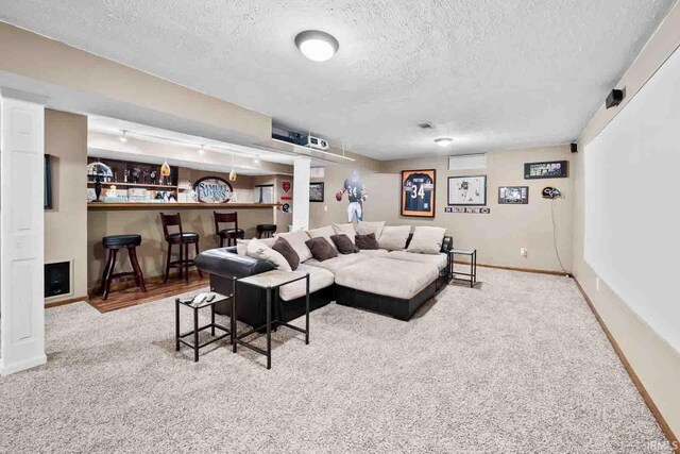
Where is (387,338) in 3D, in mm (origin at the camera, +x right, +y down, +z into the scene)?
(440, 1038, 2814)

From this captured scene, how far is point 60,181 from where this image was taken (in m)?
3.50

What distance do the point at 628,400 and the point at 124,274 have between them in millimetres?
5242

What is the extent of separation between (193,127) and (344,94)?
5.63ft

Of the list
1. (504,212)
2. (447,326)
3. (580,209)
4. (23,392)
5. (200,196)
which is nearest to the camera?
(23,392)

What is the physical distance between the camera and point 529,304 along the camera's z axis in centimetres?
383

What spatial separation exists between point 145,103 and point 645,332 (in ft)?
14.0

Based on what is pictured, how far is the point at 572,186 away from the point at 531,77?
3.56 metres

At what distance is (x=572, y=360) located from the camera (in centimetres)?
243

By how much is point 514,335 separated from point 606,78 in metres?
2.46

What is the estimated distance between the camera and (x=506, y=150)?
5.90 metres

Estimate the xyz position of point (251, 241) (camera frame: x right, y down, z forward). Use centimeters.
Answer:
(-99, 17, 338)

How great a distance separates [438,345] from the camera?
2.69 meters

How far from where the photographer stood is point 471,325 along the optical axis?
10.3 ft

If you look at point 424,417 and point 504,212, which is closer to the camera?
point 424,417

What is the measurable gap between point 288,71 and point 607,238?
11.0 feet

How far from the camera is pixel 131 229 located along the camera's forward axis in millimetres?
4453

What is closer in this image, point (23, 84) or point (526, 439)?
point (526, 439)

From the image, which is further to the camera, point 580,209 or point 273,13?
point 580,209

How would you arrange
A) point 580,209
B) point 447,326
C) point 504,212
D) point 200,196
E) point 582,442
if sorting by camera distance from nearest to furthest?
point 582,442 → point 447,326 → point 580,209 → point 504,212 → point 200,196

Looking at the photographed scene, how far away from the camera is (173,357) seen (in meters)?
2.40

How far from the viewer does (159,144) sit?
5.93 metres

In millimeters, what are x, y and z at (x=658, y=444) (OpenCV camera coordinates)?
(1649, 1129, 1567)
